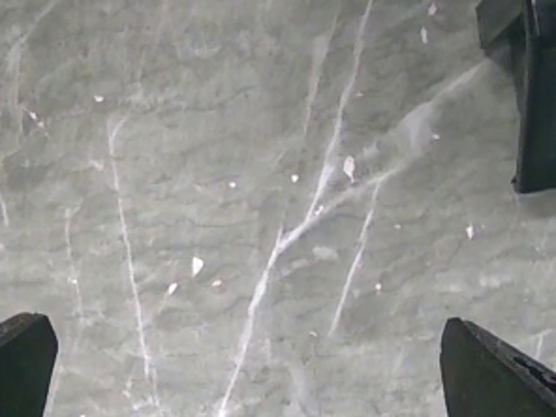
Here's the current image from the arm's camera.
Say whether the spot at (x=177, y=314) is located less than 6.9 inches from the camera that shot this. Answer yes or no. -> no
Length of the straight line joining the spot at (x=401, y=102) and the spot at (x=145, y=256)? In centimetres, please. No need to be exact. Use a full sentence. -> In the real scene, the spot at (x=401, y=102) and the spot at (x=145, y=256) are separated by 11 centimetres, point to point.
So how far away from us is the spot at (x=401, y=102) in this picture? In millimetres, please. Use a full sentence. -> The spot at (x=401, y=102) lies at roughly 263 millimetres from the camera.
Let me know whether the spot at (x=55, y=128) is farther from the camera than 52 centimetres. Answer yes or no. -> no
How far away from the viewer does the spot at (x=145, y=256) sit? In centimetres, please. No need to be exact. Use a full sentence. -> Relative to the camera, the spot at (x=145, y=256) sits at a depth of 28 centimetres.
